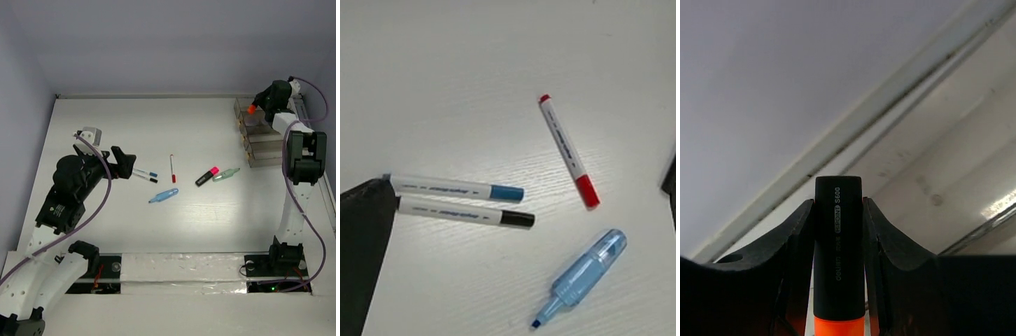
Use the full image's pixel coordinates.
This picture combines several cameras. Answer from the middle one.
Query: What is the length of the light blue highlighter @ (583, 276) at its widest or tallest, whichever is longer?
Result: around 4.5 inches
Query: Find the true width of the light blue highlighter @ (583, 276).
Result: About 1.0 inches, judging by the image.
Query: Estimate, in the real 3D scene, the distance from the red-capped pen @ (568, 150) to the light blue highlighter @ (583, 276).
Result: Estimated: 4.8 inches.
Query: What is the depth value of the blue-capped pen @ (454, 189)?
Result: Close to 16.0 inches.
